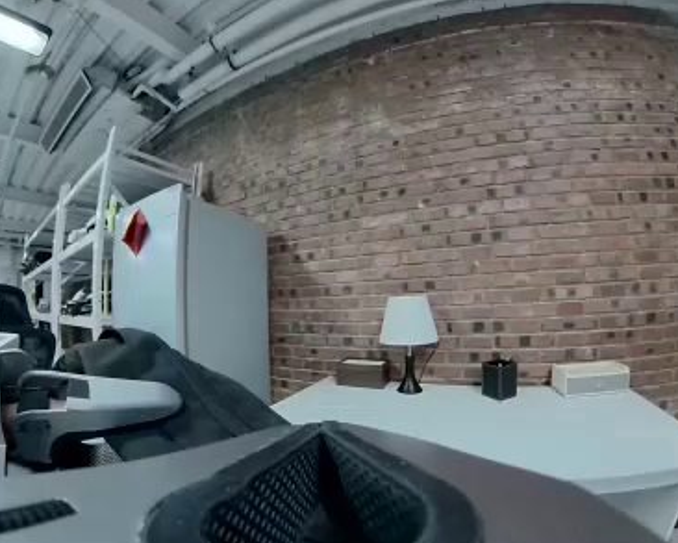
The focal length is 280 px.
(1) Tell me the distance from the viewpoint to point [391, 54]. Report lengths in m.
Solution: Point [391, 54] sits about 1.278 metres away.
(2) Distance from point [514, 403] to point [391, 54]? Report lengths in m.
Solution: Estimated: 1.669 metres.
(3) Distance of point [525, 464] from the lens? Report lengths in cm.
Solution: About 45.3 centimetres from the camera.
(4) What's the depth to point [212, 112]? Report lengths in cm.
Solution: That's 181.1 centimetres.
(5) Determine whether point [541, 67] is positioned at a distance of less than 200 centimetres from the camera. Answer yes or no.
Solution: yes
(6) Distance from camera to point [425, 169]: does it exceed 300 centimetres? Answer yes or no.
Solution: no
